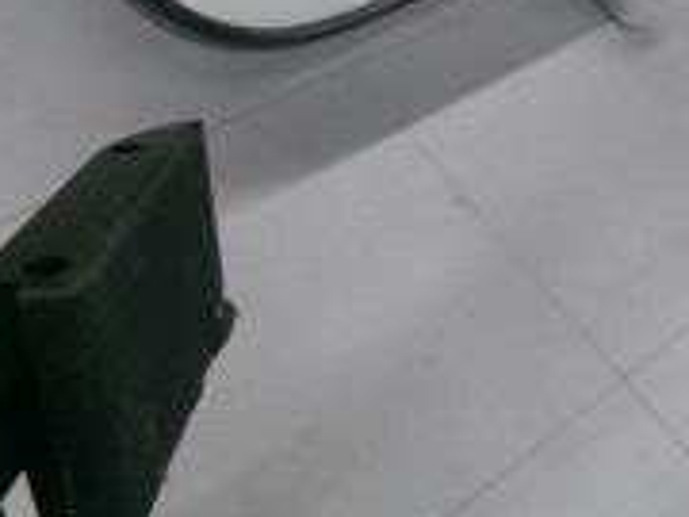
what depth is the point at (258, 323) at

15.8 cm

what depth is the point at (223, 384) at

15.1 cm

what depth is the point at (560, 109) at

19.0 cm

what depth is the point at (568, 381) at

15.5 cm

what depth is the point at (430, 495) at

14.3 cm

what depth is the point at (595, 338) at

16.0 cm

